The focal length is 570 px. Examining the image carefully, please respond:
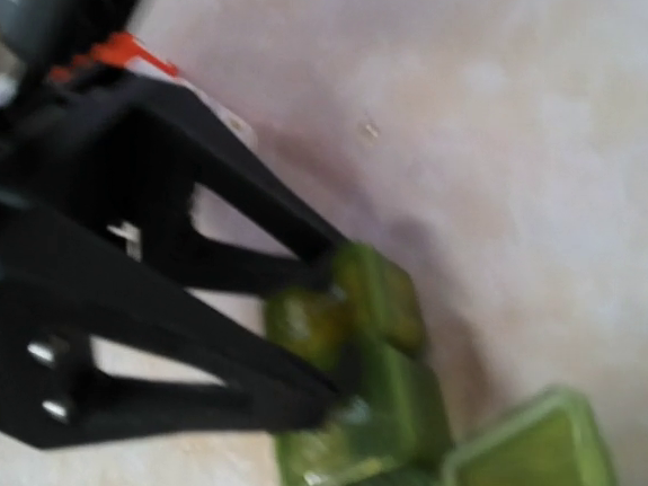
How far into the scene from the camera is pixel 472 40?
0.601ft

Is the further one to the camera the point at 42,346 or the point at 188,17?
the point at 188,17

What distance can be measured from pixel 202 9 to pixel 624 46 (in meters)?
0.282

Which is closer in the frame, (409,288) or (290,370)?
(290,370)

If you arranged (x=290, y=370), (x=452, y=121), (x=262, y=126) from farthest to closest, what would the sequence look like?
1. (x=262, y=126)
2. (x=452, y=121)
3. (x=290, y=370)

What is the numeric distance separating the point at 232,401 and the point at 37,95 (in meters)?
0.096

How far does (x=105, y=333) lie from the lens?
0.110 meters

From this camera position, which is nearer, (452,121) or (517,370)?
(517,370)

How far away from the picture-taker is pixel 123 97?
0.151 metres

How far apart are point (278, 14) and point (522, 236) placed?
192 millimetres

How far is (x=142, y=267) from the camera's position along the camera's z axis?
4.54 inches

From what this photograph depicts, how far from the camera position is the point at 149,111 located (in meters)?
0.152

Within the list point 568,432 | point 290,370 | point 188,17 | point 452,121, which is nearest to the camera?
point 568,432

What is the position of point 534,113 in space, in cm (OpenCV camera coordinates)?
(6.0, -3.7, 15.6)

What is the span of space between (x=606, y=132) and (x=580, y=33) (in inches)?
1.46

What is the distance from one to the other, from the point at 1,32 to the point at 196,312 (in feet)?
0.222

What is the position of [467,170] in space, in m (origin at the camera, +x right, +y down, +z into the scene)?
(0.042, -0.021, 0.165)

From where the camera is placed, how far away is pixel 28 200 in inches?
4.42

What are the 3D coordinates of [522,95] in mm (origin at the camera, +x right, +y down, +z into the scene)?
(58, -43, 161)

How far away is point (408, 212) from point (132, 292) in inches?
3.60

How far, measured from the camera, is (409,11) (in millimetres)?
211

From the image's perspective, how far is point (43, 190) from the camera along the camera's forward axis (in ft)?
0.388

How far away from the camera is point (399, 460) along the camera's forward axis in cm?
11.7
